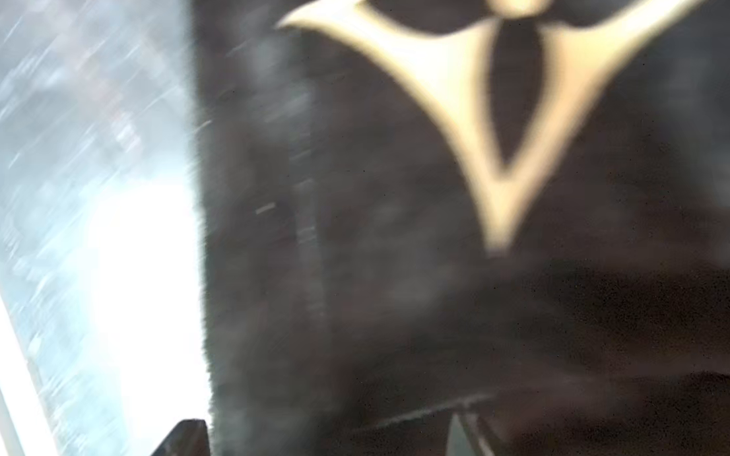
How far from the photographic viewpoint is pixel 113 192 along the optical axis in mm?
167

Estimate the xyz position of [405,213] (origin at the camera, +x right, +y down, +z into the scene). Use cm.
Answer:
(1.3, -0.5, 15.3)

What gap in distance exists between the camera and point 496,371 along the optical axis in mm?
147

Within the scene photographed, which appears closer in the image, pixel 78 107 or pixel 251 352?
pixel 251 352

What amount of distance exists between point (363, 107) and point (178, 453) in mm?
108

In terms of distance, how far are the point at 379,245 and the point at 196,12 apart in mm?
114

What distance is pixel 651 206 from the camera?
0.498ft

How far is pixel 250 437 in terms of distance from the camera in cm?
14.8

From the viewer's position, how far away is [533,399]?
0.147 meters

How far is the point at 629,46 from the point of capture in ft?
0.495

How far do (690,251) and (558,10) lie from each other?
0.084m

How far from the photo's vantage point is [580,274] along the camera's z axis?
0.499ft

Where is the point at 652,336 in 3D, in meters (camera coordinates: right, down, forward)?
(0.087, 0.030, 0.148)

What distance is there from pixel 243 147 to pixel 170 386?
0.287 feet

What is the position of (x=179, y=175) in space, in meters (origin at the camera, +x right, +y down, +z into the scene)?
(-0.074, -0.020, 0.169)

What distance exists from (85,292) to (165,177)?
5.1 cm

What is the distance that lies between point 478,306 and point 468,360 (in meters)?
0.016

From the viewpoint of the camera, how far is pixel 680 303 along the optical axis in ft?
0.487

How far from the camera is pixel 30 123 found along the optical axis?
0.167 metres
